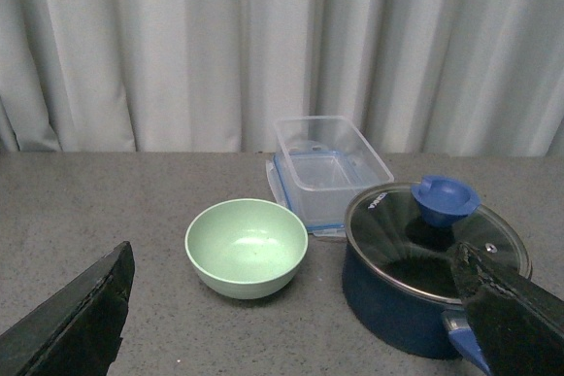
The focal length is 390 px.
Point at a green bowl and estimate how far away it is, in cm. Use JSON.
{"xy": [246, 244], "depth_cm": 48.8}
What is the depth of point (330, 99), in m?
0.694
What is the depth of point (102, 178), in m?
0.656
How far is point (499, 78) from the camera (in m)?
0.638
